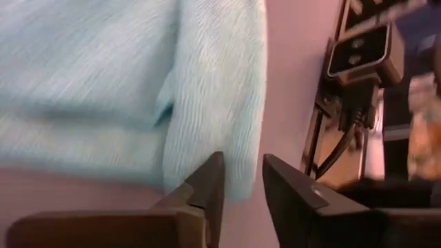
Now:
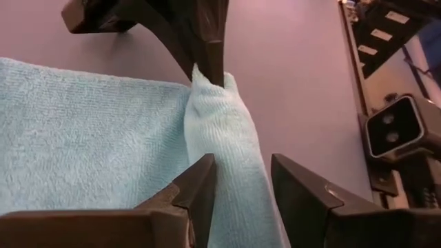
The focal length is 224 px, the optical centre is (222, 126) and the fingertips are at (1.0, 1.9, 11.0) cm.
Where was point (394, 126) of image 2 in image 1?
[360, 50]
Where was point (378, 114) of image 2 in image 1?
[351, 38]
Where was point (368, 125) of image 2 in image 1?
[337, 47]
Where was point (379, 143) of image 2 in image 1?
[339, 62]
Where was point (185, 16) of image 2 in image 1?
out of view
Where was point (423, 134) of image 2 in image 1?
[383, 58]
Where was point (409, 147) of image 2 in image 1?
[364, 71]
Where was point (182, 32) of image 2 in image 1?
out of view
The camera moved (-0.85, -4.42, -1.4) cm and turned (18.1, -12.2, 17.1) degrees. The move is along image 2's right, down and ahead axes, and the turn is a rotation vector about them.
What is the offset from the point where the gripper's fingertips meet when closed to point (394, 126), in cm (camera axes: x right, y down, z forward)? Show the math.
Same point in image 1: (360, 50)
Lens distortion: small
Without the rotation = (360, 50) rotated by (-18.1, 12.2, -17.1) degrees = (398, 71)
Shift in y = 71 - 126 = -55 px
Pixels from centre = 71 - 126 = -55 px
Depth = (focal length · move down - pixels from centre · move ahead) / shift = (224 · (-4.42) - (-55) · (-1.4)) / (-55) = (-990.08 - 77) / (-55) = -1067.08 / (-55) = 19.4 cm
Right of the camera ≈ 15.1 cm
Down from the camera ≈ 0.0 cm
Offset = (right, down, depth) - fingertips = (15.1, 0.0, 19.4) - (1.0, 1.9, 11.0) = (14.1, -1.9, 8.4) cm
Is that point where the fingertips would close? no
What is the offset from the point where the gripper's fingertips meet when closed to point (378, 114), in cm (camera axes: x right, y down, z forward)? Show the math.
Same point in image 1: (351, 38)
Lens distortion: small
Without the rotation = (351, 38) rotated by (-18.1, 12.2, -17.1) degrees = (381, 64)
Shift in y = 64 - 114 = -50 px
Pixels from centre = 64 - 126 = -62 px
Depth = (focal length · move down - pixels from centre · move ahead) / shift = (224 · (-4.42) - (-62) · (-1.4)) / (-50) = (-990.08 - 86.8) / (-50) = -1076.88 / (-50) = 21.5 cm
Right of the camera ≈ 15.2 cm
Down from the camera ≈ -1.2 cm
Offset = (right, down, depth) - fingertips = (15.2, -1.2, 21.5) - (1.0, 1.9, 11.0) = (14.2, -3.1, 10.5) cm
Is that point where the fingertips would close? no
